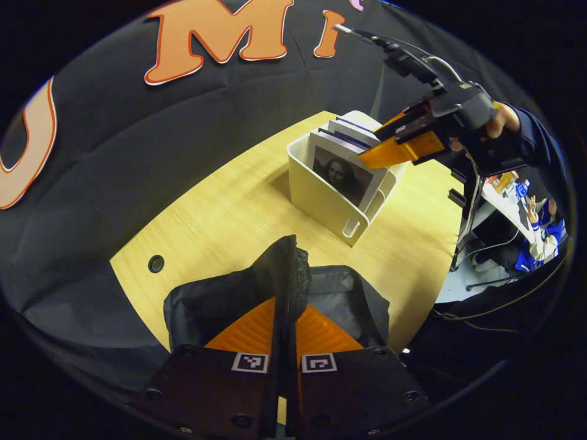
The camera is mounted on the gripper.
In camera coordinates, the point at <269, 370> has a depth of 5 centimeters.
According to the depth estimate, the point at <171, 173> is 44 centimeters from the camera.
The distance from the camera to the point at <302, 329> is 10 centimeters.
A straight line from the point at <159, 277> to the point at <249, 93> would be 62 centimeters long.
